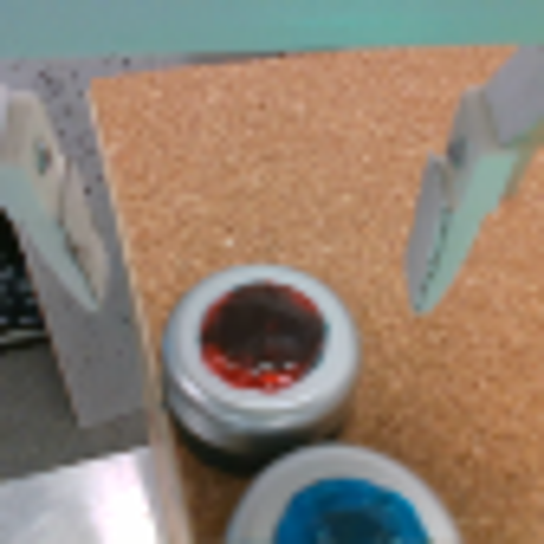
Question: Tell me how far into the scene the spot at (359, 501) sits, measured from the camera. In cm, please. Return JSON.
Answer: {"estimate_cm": 18.7}

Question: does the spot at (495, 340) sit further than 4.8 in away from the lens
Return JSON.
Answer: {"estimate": true}

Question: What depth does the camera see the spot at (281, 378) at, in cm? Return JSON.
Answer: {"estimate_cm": 21.4}

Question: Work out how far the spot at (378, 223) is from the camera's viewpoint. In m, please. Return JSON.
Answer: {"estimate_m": 0.315}

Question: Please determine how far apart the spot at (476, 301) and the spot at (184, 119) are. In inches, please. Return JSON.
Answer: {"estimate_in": 6.8}

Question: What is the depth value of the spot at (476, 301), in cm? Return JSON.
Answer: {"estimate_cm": 28.8}

